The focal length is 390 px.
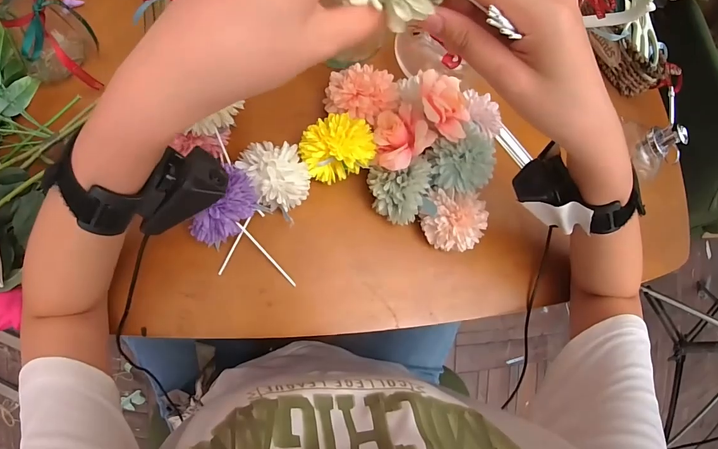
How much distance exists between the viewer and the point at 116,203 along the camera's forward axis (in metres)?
0.165

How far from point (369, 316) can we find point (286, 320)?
0.240 feet

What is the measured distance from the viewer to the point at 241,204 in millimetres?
285

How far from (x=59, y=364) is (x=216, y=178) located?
0.509 ft

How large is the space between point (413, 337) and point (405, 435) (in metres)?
0.321

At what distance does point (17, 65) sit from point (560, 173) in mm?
546

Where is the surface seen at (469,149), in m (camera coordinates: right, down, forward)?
(0.097, -0.064, 0.323)

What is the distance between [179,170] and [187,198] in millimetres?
17

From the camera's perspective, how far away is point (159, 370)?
1.669 feet

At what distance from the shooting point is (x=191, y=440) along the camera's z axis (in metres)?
0.235

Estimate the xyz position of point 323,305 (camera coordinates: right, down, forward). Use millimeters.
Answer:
(-30, 70, 333)

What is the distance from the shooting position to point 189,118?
14.6 centimetres

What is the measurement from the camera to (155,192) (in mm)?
197

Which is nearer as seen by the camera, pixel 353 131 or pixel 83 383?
pixel 83 383

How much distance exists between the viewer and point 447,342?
0.606m

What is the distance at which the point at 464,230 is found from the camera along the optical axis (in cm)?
32.7

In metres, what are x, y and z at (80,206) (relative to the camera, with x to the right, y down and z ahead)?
(-0.139, -0.010, 0.159)

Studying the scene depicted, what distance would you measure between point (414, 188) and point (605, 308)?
9.30 inches

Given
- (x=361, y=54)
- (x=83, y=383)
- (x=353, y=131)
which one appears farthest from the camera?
(x=361, y=54)

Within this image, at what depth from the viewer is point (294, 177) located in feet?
1.019

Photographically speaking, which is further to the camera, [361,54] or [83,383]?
[361,54]

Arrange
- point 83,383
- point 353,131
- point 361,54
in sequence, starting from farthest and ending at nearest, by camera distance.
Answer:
point 361,54, point 353,131, point 83,383
